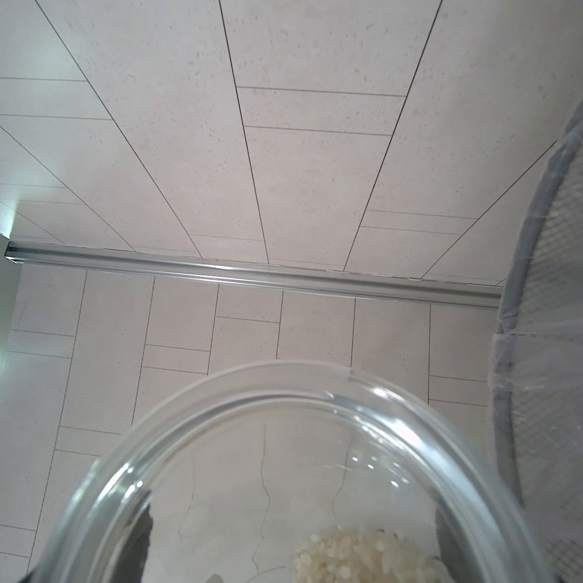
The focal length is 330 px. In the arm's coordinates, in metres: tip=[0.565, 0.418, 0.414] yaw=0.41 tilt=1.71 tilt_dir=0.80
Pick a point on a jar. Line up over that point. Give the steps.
Jar: pixel (288, 445)
Spot straight below the gripper: (393, 515)
Gap right in the picture ≈ 0.014 m, ignoring height (the point only appears left of the landing spot because of the viewpoint)
Gap up in the picture ≈ -0.002 m
Picture right, in the arm's axes = (cos(yaw), sin(yaw)) = (cos(0.41), sin(0.41)) = (0.917, 0.399)
Picture up, in the arm's axes = (-sin(yaw), cos(yaw)) = (-0.399, 0.917)
Move = gap right × picture right + gap up × picture up = 0.014 × (0.917, 0.399) + (-0.002) × (-0.399, 0.917) = (0.014, 0.004) m
Target = tip + move = (0.565, 0.418) + (0.014, 0.004) = (0.579, 0.422) m
Distance to move = √(0.014² + 0.004²) = 0.015 m
Lined up before moving (within 0.02 m)? 0.015 < 0.02, so yes
